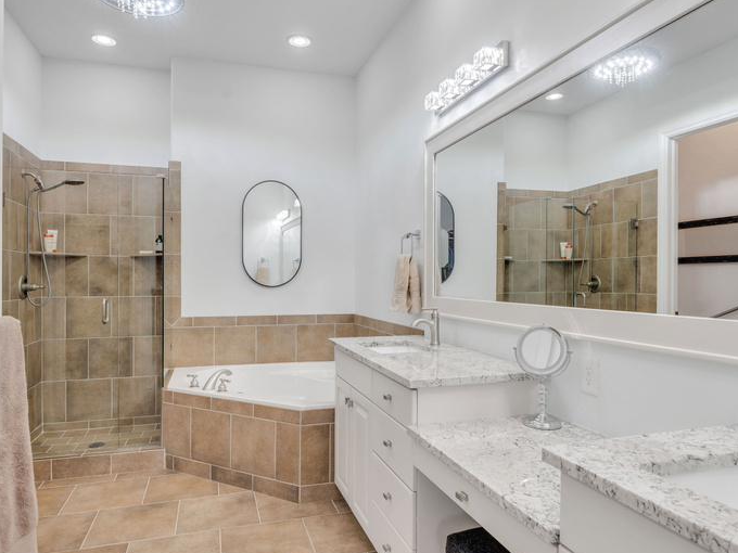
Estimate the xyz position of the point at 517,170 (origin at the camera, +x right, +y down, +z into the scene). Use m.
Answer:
(0.59, -0.41, 1.94)

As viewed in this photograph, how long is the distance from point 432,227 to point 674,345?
151 centimetres

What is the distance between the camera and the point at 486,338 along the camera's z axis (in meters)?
2.18

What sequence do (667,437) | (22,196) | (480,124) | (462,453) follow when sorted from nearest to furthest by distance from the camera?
(667,437) < (462,453) < (480,124) < (22,196)

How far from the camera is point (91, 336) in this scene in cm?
350

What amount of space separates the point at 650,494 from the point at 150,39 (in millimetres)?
3798

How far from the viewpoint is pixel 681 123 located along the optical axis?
1.29 metres

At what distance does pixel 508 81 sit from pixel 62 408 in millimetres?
3591

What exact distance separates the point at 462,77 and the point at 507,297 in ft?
3.36

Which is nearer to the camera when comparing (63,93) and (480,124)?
(480,124)

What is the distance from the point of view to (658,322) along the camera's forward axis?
132cm

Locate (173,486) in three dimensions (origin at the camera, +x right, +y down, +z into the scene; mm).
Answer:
(-1205, 1296, 2887)

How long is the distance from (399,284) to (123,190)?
7.43 feet

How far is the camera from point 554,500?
41.7 inches

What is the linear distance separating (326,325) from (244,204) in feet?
3.78

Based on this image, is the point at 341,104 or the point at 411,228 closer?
the point at 411,228

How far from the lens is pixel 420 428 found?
1.61 meters

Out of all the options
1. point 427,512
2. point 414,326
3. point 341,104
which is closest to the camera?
point 427,512

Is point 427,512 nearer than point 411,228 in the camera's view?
Yes

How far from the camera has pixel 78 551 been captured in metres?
2.17

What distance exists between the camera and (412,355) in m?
2.25

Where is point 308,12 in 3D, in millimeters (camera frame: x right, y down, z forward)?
(-375, -1630, 3058)

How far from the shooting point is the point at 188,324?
3.60 metres
